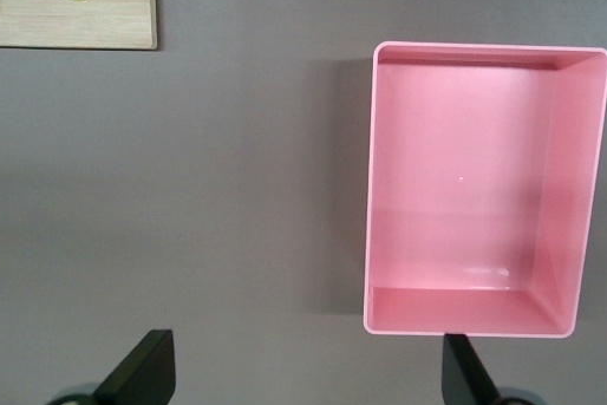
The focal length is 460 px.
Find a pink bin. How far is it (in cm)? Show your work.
Location: (488, 131)
Opposite edges: (368, 186), (591, 195)
Span in pixels = √((591 - 368)² + (195 - 186)²) = 223 px
Real span ≈ 25.3 cm
Depth = focal length × real span / span in pixels = 460 × 25.3 / 223 = 52.2 cm
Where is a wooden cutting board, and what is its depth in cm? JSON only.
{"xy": [31, 17], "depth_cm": 53.5}
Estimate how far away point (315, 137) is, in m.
0.574
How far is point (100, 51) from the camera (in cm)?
55.4
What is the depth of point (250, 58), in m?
0.555
